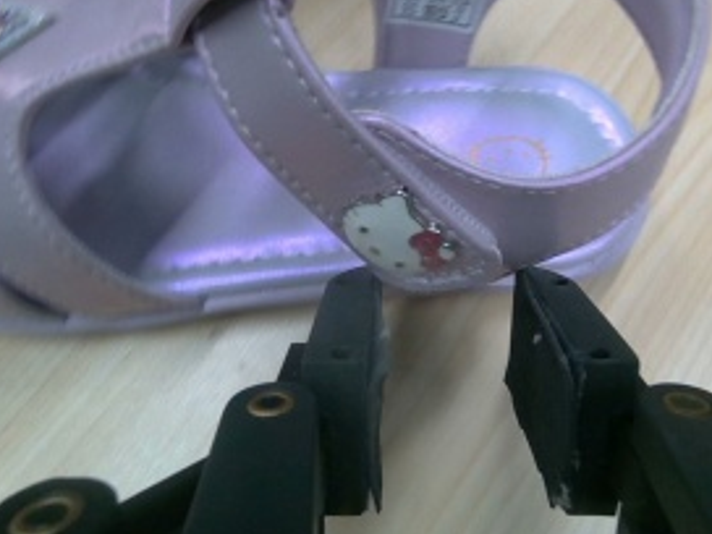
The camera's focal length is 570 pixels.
Depth to the surface at [352, 490], please.
1. 7.2 centimetres 2. 11.4 centimetres 3. 18.0 centimetres
=> 1. 7.2 centimetres
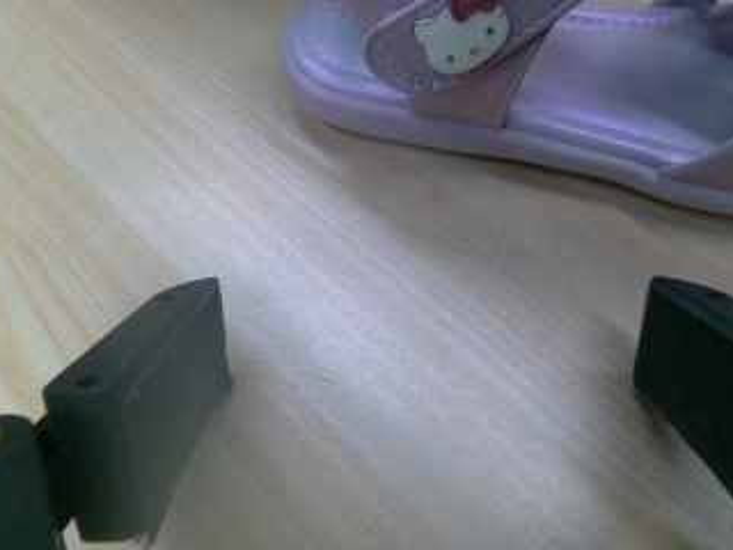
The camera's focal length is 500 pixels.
Depth to the surface at [544, 239], please.
1. 46.8 centimetres 2. 11.4 centimetres 3. 23.1 centimetres
=> 2. 11.4 centimetres
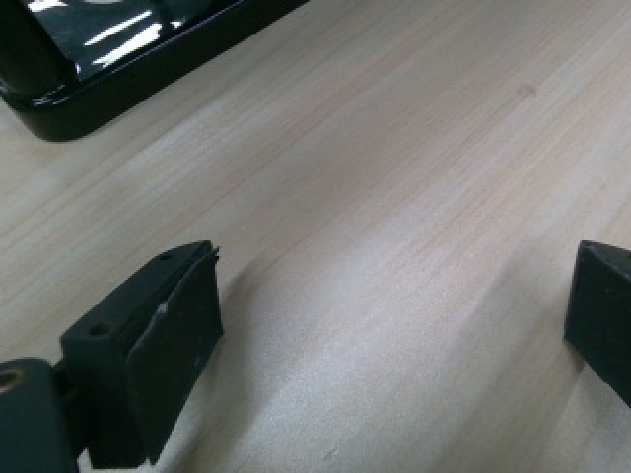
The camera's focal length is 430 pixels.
Depth to the surface at [235, 46], please.
1. 7.2 centimetres 2. 31.4 centimetres 3. 3.4 centimetres 4. 15.0 centimetres
=> 4. 15.0 centimetres
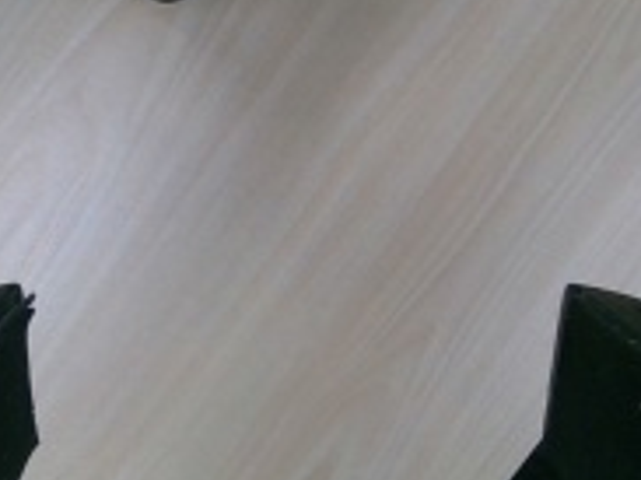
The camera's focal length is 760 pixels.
Depth to the surface at [253, 443], please.
1. 77.0 centimetres 2. 33.4 centimetres 3. 22.0 centimetres 4. 50.7 centimetres
=> 2. 33.4 centimetres
